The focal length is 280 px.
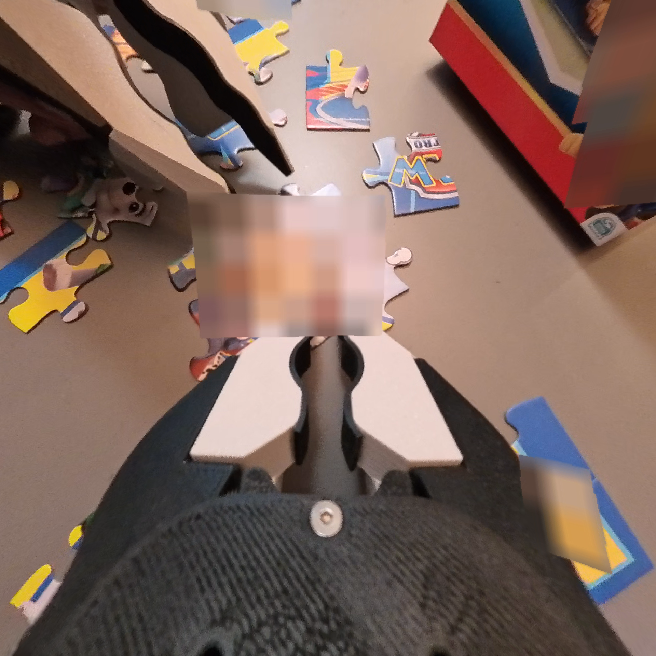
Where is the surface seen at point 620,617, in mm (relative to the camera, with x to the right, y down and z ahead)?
(135, 134, 127)

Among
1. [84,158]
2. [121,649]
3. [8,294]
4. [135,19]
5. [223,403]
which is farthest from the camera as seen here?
[84,158]

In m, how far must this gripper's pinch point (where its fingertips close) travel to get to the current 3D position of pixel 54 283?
0.160

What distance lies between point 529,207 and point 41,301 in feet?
0.991

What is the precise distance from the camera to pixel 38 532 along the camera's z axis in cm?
13.1

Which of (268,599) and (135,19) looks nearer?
(268,599)

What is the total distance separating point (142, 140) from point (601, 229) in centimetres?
23.5

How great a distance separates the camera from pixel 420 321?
160 mm

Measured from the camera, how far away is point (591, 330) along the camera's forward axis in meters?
0.160

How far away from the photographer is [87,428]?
143 mm

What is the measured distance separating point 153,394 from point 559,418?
0.715 ft

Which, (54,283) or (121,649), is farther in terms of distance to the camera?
(54,283)

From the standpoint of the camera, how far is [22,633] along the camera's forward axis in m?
0.122

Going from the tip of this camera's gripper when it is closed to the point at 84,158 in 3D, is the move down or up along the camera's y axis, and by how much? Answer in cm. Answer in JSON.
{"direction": "up", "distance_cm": 9.7}

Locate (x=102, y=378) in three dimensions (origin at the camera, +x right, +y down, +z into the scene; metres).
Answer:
(-0.122, 0.027, 0.149)

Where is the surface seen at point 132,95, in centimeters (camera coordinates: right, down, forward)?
(-7.8, -9.3, 10.9)

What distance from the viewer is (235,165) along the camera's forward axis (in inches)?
7.17

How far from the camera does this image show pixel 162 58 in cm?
13.6

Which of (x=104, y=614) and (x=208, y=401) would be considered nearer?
(x=104, y=614)

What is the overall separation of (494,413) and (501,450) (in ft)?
0.319

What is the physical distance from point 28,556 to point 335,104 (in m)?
0.310

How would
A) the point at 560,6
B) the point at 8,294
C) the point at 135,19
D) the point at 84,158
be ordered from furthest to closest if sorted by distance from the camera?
the point at 84,158 > the point at 8,294 > the point at 560,6 > the point at 135,19

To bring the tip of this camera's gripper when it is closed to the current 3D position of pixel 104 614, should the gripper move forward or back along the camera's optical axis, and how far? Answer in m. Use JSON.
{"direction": "back", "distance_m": 0.113}

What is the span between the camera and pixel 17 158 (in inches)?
7.11

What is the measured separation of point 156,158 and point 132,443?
0.450ft

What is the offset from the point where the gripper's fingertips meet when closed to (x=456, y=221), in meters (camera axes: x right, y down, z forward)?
(0.082, -0.054, 0.023)

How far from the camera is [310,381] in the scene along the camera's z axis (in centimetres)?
15.1
